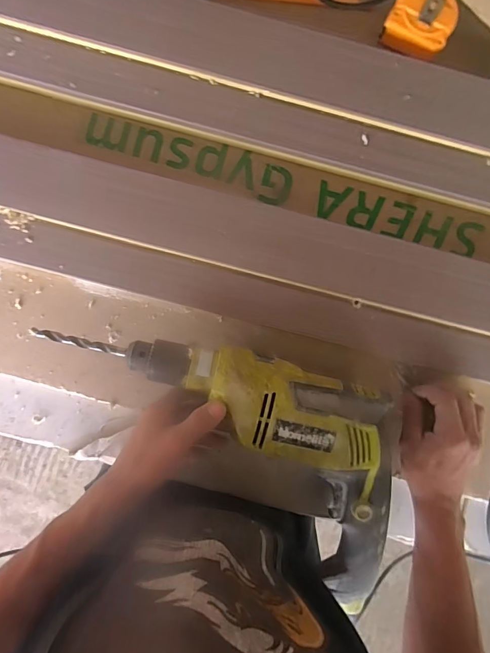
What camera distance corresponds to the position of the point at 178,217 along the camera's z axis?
0.422m

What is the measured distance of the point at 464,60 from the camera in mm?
451

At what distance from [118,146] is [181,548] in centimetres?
39.3

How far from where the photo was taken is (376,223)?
44.5 centimetres

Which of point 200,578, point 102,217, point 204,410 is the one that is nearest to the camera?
point 200,578

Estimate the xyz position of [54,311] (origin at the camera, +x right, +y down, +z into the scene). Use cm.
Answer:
(-20.5, -1.7, 41.7)

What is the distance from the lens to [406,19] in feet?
1.346

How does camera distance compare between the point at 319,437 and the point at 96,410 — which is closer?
the point at 319,437

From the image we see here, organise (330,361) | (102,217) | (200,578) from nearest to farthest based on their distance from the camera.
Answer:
(200,578), (102,217), (330,361)

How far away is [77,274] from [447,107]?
425mm

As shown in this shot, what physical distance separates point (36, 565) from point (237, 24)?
56.9 centimetres

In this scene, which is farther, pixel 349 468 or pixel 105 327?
pixel 105 327

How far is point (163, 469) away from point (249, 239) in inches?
9.95

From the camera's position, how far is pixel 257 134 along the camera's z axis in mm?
425

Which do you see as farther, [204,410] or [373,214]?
[373,214]

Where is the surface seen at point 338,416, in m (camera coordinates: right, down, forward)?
(0.085, 0.082, 0.369)

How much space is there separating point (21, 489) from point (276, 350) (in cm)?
127.8

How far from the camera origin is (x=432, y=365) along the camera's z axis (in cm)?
42.8

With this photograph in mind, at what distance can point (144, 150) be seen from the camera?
423 millimetres

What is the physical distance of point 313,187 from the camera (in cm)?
43.8

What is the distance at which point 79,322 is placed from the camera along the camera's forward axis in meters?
0.417

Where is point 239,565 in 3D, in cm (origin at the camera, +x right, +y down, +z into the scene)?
(-0.5, 18.5, 31.0)

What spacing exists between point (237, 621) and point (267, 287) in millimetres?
292
